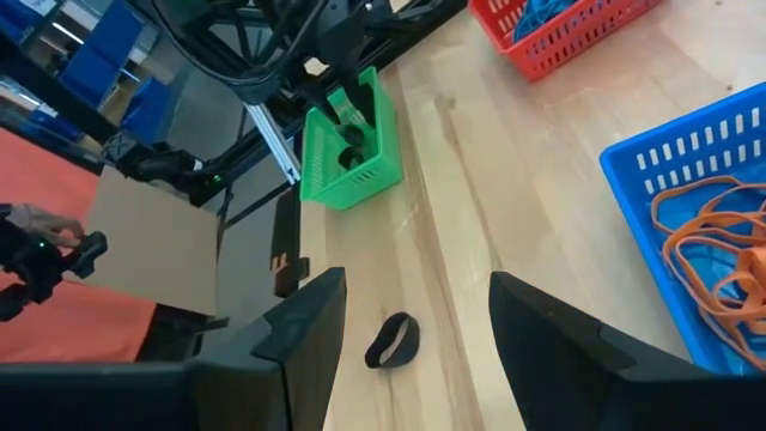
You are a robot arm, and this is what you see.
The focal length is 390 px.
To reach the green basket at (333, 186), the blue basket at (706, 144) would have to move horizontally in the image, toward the left.
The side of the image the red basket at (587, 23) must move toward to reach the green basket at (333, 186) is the left.
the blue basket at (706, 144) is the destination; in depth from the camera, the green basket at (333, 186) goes closer
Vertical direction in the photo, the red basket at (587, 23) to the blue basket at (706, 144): down.
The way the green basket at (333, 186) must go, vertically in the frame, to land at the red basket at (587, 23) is up.
